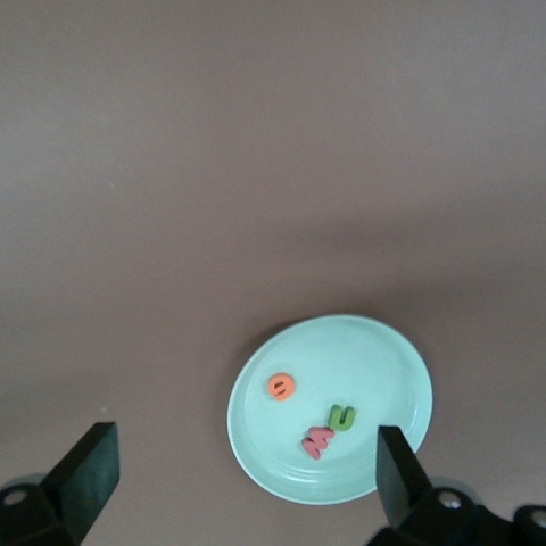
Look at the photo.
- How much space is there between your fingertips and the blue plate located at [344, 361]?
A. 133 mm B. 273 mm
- B
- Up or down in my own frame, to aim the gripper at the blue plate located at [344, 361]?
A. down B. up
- A
